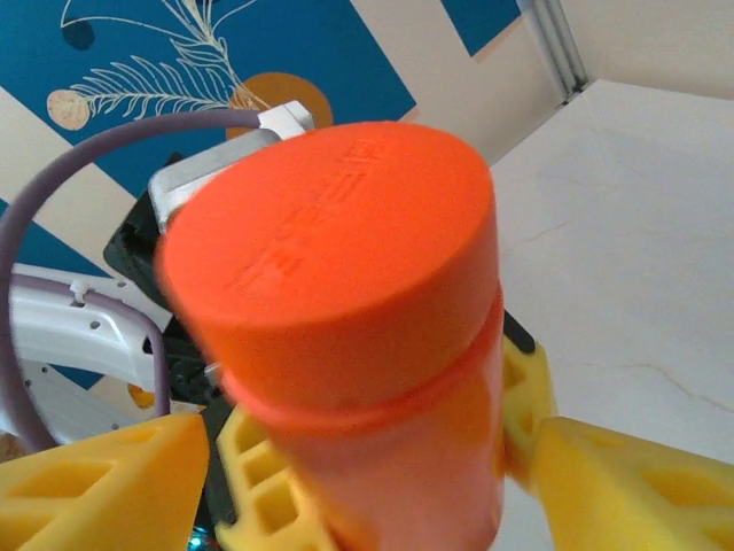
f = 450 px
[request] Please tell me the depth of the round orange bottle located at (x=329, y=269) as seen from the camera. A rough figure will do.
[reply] Approximately 54 mm.
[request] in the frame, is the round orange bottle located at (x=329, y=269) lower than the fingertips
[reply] No.
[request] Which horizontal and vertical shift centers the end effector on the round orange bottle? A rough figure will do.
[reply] Needs 5 mm left and 49 mm up to point at the round orange bottle.
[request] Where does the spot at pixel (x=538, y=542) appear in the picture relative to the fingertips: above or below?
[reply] The spot at pixel (x=538, y=542) appears below the fingertips in the picture.
